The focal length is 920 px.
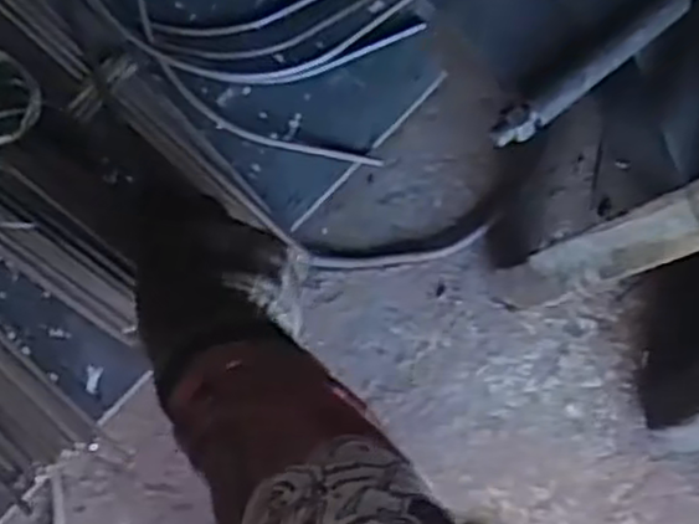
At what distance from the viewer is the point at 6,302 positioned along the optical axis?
0.650m

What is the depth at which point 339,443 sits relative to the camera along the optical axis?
0.347 m

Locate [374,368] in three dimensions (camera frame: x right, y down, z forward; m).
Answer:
(0.028, 0.118, 1.024)

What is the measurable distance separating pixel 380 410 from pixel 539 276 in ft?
0.776

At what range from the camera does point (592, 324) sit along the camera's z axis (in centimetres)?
102.2

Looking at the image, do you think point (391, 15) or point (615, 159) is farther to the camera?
point (615, 159)

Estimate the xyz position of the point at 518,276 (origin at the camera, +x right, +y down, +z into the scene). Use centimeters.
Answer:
(17.9, 1.5, 97.2)

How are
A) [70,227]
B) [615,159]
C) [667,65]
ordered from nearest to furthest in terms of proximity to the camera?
[70,227]
[667,65]
[615,159]

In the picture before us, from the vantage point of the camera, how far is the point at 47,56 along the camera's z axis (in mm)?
633

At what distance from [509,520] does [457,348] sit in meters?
0.200

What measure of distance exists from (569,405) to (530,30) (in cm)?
51.6

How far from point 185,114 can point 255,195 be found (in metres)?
0.074

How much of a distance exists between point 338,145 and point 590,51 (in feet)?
0.609

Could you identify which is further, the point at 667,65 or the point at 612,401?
the point at 612,401

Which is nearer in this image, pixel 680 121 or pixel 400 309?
pixel 680 121

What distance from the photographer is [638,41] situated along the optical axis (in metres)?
0.626

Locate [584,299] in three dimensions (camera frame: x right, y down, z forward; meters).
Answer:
(0.262, 0.042, 1.019)

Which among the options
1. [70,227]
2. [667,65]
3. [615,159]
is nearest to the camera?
[70,227]

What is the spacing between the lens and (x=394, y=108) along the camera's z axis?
65.4cm

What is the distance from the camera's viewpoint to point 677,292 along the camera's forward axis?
104.1cm

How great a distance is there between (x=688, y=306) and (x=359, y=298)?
0.371m

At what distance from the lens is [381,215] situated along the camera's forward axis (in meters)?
1.035

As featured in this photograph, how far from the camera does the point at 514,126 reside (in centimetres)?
62.9
